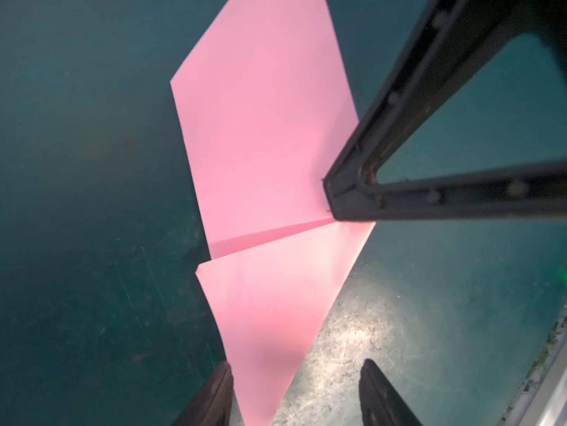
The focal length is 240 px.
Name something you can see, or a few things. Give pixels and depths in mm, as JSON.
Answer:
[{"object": "pointed nose", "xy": [261, 387], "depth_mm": 130}]

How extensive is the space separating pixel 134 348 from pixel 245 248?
74 millimetres

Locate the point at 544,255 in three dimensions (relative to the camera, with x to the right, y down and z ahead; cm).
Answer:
(19.8, 3.0, 16.8)

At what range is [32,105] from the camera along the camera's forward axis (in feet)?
0.475

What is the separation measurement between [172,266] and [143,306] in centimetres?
2.4

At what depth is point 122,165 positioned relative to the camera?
14.4 cm

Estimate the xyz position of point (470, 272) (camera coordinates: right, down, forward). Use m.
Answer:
(0.132, 0.039, 0.158)

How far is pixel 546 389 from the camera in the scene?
0.149 metres

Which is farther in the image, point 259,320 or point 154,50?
point 154,50

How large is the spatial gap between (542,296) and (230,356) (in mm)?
222

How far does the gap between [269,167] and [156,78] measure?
87 millimetres

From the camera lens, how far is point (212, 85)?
0.158 m

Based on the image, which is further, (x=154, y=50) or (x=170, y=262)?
(x=154, y=50)

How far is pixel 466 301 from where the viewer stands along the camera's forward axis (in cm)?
15.4

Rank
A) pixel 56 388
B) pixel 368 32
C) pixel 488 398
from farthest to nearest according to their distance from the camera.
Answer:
pixel 368 32
pixel 488 398
pixel 56 388

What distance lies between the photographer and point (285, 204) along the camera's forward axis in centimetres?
14.9

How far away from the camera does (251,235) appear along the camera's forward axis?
0.471 feet

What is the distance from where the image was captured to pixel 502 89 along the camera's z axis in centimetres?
19.0
